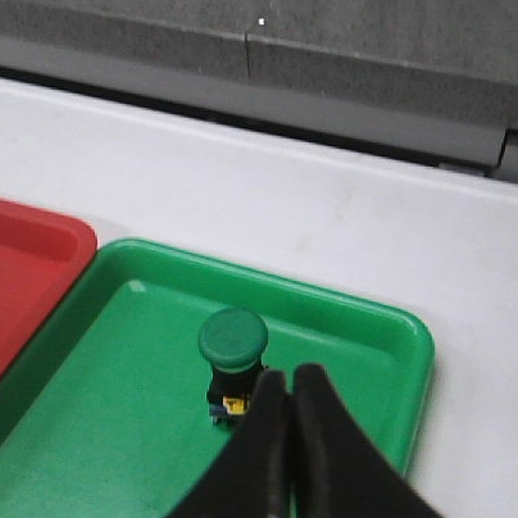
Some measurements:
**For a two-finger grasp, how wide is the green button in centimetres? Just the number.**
3.6

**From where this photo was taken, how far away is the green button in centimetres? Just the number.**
34.0

